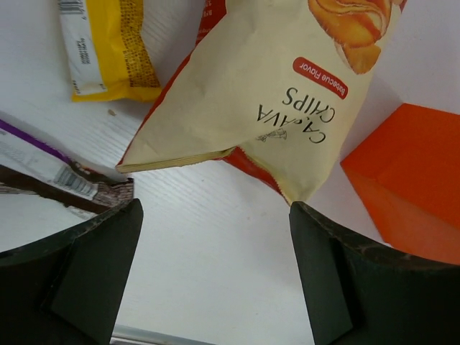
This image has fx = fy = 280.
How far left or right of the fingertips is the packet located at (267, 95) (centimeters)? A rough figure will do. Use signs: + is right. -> +3
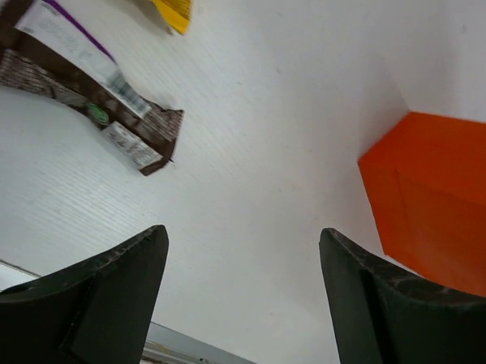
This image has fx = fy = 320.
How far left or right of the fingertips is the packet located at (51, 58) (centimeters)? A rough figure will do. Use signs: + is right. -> -11
